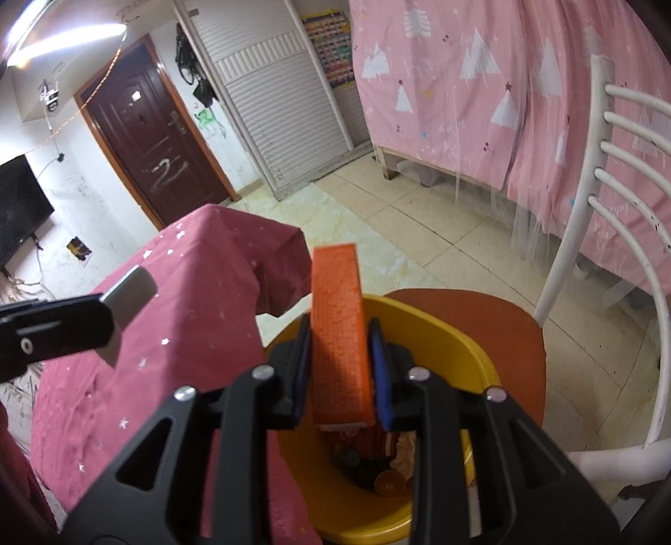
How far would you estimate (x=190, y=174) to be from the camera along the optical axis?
207.5cm

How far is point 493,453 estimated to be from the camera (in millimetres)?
44

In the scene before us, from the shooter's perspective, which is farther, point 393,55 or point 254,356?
point 393,55

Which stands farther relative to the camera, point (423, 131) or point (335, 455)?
point (423, 131)

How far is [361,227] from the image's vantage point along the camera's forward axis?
1.407 meters

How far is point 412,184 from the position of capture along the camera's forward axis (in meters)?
1.530

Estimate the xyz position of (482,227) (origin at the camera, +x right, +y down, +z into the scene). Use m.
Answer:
(0.689, -0.180, 1.105)

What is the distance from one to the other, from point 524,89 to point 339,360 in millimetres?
991

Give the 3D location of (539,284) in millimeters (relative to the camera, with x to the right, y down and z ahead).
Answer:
(795, 80, 801)

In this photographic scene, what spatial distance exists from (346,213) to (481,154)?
885 millimetres

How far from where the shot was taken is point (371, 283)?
111.9 cm

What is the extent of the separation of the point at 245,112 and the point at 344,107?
2.613 feet

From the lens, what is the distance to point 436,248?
3.679ft

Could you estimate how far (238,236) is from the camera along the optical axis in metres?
0.332

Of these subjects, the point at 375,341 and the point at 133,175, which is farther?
the point at 133,175

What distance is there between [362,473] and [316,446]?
8.3 cm

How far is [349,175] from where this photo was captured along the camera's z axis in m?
1.902
